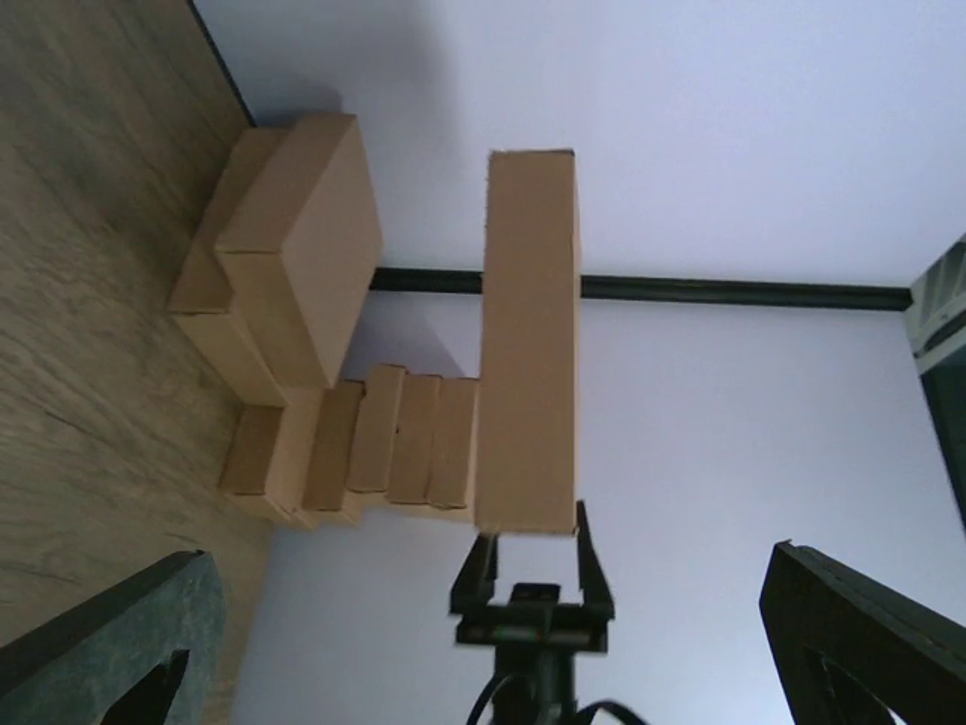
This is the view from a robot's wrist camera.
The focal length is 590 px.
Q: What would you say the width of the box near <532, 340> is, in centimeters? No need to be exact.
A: Roughly 6 cm
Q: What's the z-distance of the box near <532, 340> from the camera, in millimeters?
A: Roughly 387 mm
